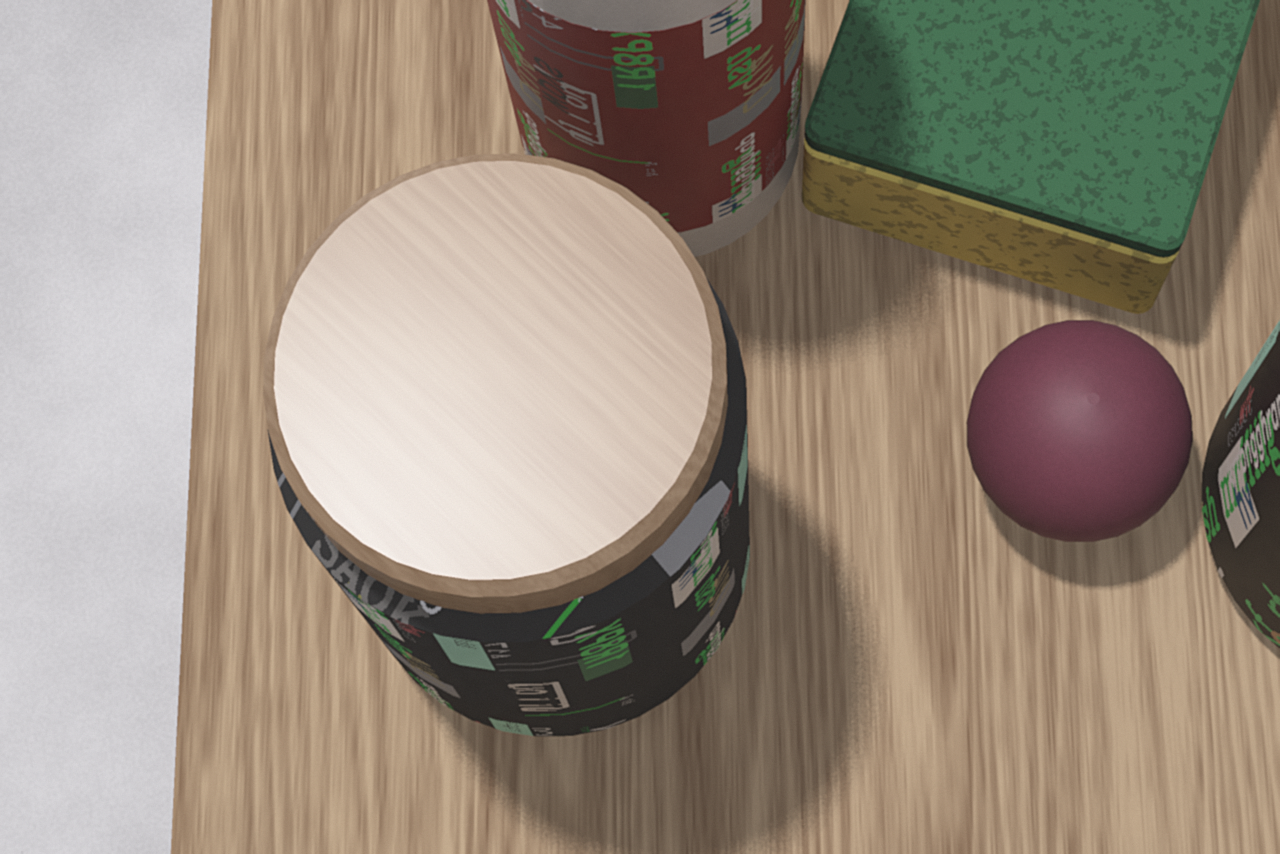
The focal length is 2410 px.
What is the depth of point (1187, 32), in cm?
43.2
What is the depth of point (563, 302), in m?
0.34
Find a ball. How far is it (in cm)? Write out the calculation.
Position in the image: (1079, 431)
Endpoints: (966, 431), (1192, 431)
Apparent span = 1192 − 966 = 226 px
True span ≈ 3.9 cm
Depth = focal length × true span ÷ apparent span = 2410 × 3.9 ÷ 226 = 41.6 cm
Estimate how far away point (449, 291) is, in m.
0.34
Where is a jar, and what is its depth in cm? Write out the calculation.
Position in the image: (517, 439)
Endpoints: (271, 451), (747, 439)
Apparent span = √((747 − 271)² + (451 − 439)²) = 476 px
True span ≈ 7.0 cm
Depth = focal length × true span ÷ apparent span = 2410 × 7.0 ÷ 476 = 35.4 cm
